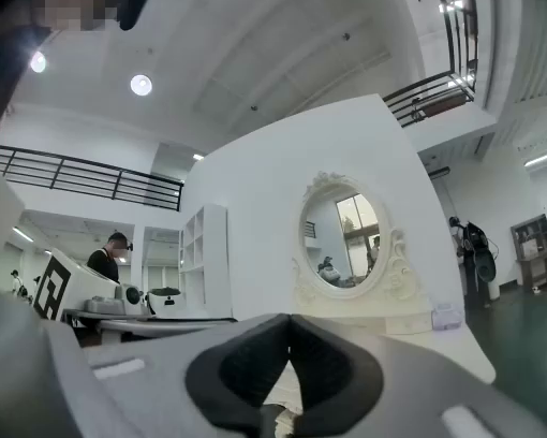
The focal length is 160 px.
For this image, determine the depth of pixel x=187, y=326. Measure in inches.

Looks like 3.5 in.

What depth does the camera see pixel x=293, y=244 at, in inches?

It's 38.9 in away.

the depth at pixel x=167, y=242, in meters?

Around 3.741 m.

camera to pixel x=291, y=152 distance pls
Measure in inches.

The depth is 49.0 in.

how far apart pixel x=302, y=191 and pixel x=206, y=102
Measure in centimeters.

About 523.2 cm.

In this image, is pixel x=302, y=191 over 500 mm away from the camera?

Yes.

